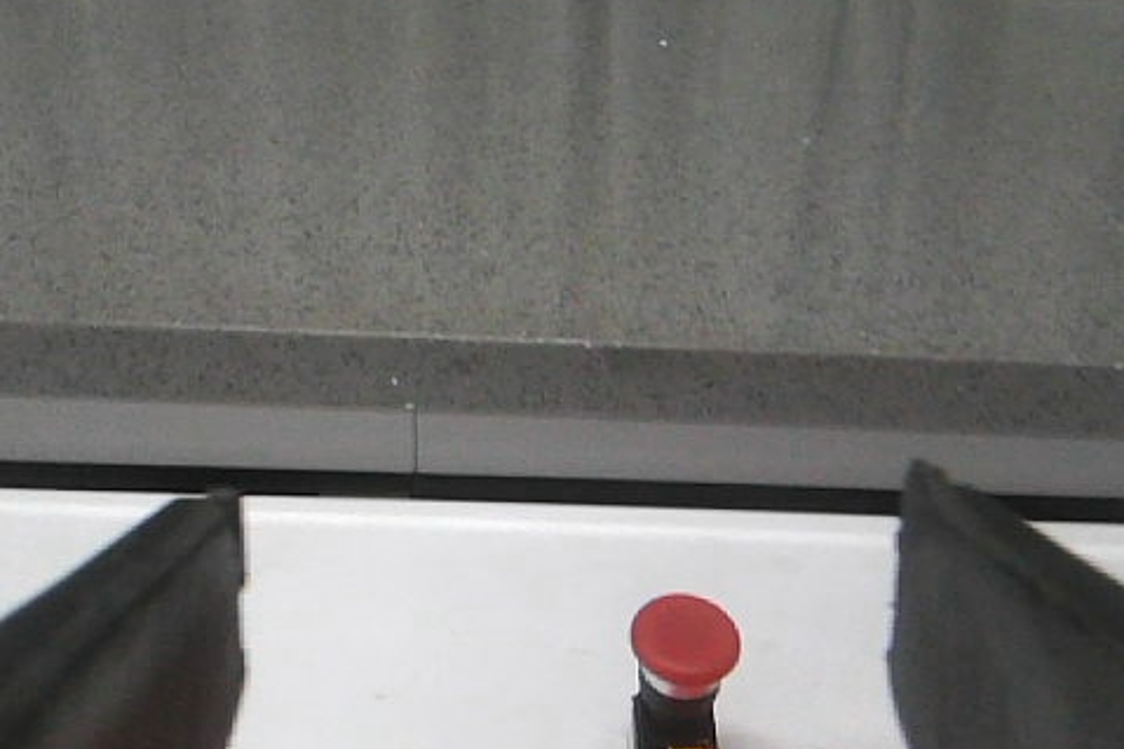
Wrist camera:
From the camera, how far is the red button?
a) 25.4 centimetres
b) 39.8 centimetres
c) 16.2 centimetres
b
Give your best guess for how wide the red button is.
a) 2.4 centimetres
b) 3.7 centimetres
b
